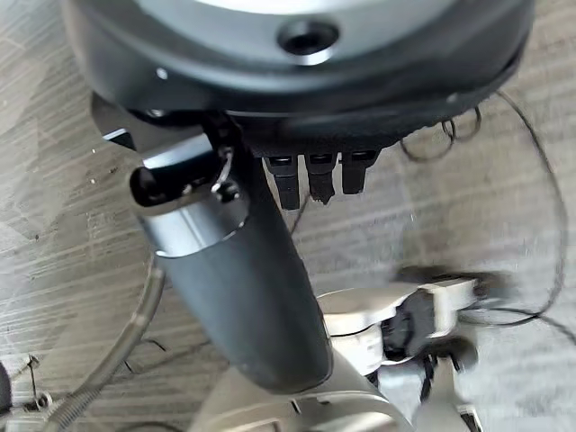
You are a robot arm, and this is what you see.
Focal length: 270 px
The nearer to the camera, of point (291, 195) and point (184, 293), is point (184, 293).
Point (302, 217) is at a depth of 64.0cm.
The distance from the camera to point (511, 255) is 50.1cm.
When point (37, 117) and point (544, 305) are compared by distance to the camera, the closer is point (544, 305).
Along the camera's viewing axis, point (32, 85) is 105.8cm out.
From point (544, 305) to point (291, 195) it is 58.0cm.
